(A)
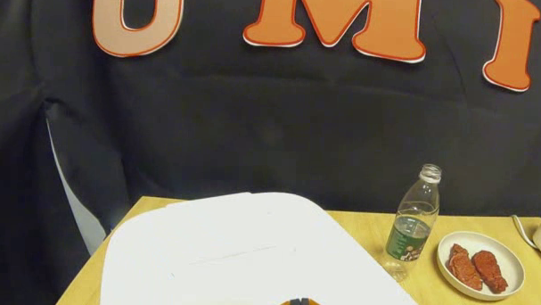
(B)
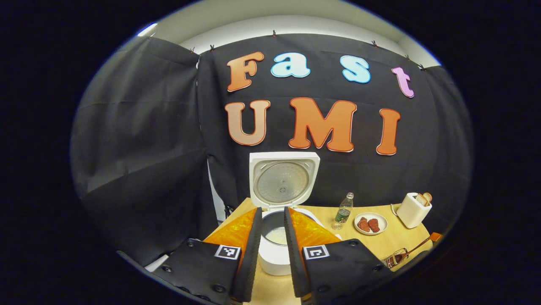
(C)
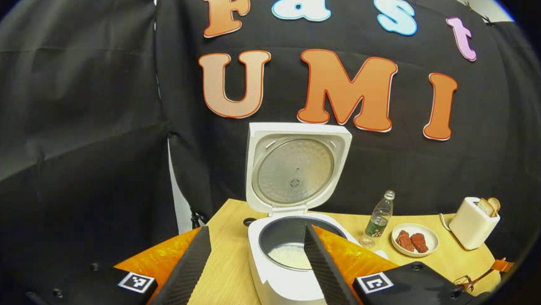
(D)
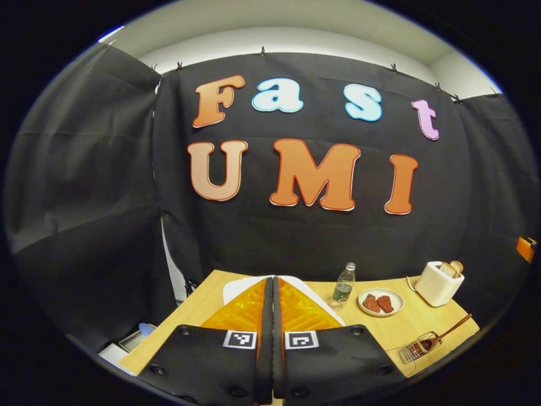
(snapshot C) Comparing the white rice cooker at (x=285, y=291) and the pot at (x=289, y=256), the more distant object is the pot.
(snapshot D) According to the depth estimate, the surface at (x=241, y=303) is 3.9 in from the camera.
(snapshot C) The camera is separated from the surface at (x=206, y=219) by 42.7 in.
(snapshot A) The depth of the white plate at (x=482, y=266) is 14.6 in.
